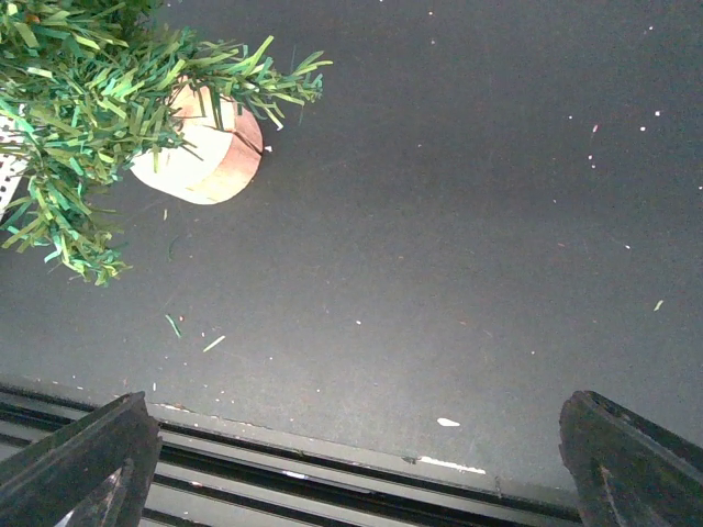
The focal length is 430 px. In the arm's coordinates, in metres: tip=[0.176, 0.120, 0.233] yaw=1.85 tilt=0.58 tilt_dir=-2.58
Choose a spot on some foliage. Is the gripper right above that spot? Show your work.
Foliage: pixel (115, 93)
Spot straight below the gripper: (412, 339)
Error right in the image: about -0.091 m
Error up in the image: about 0.099 m
Image right, in the arm's axes = (cos(yaw), sin(yaw)) = (cos(1.85), sin(1.85)) = (-0.276, 0.961)
Image up, in the arm's axes = (-sin(yaw), cos(yaw)) = (-0.961, -0.276)
Move = error right * image right + error up * image up = -0.091 * (-0.276, 0.961) + 0.099 * (-0.961, -0.276) = (-0.070, -0.115) m
New position = tip + move = (0.176, 0.120) + (-0.070, -0.115) = (0.106, 0.005) m
Length of the move = sqrt((-0.070)^2 + (-0.115)^2) = 0.135 m
Lined up (within 0.02 m)? 0.135 >= 0.02, so no
